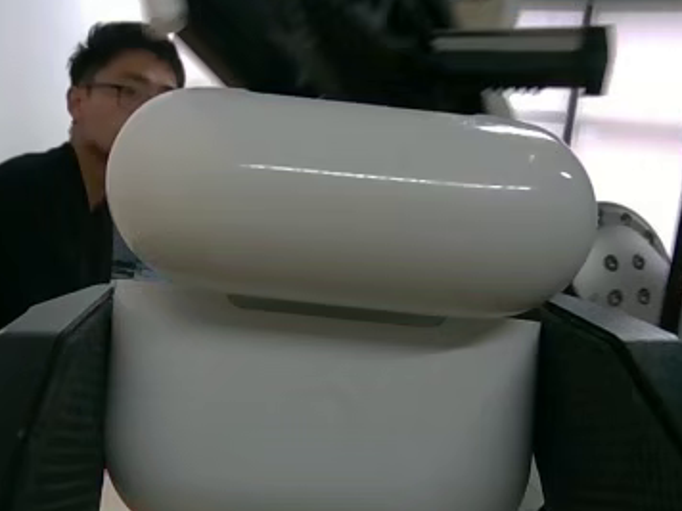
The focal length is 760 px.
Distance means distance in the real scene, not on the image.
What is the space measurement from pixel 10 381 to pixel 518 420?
0.056 m

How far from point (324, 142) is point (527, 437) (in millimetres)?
42

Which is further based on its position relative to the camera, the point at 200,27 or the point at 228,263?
the point at 200,27

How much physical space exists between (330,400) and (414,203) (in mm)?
25

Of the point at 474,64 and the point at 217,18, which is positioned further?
the point at 474,64

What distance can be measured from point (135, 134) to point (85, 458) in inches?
1.37

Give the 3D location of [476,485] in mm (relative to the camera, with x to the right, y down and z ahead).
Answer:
(15, 26, 86)

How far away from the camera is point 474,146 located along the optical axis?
0.269 feet

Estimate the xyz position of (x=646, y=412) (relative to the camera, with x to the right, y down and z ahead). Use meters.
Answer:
(0.027, 0.014, 0.070)

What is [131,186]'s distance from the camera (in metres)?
0.078

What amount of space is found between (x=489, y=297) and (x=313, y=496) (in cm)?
2.9

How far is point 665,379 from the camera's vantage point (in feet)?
0.239

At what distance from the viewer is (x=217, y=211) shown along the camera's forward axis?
77mm

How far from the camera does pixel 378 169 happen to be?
7.9 cm

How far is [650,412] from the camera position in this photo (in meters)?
0.069

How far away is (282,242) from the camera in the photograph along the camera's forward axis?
0.078 m

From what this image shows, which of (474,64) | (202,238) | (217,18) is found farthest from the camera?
(474,64)

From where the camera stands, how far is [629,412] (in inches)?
2.88

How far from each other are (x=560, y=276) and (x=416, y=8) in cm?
9.1

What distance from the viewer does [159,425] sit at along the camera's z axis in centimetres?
8.4

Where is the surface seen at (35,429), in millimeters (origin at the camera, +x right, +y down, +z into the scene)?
(-27, 15, 63)

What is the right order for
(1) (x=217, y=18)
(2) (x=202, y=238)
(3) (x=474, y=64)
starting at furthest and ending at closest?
(3) (x=474, y=64) → (1) (x=217, y=18) → (2) (x=202, y=238)
